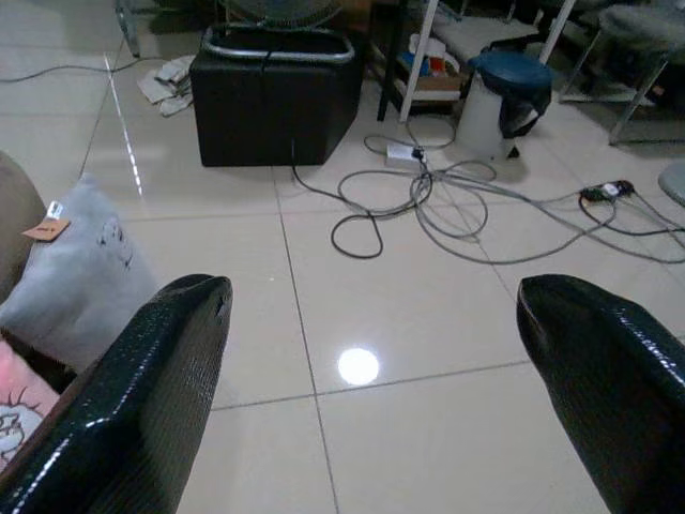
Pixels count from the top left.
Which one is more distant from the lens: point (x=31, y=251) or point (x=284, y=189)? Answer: Point (x=284, y=189) is more distant.
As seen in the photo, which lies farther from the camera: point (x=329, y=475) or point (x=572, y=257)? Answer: Looks like point (x=572, y=257).
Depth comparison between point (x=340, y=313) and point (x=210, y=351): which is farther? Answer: Looks like point (x=340, y=313).
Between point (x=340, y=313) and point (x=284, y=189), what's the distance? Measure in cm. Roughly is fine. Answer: About 46 centimetres, straight-line.
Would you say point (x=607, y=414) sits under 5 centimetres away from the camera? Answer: no
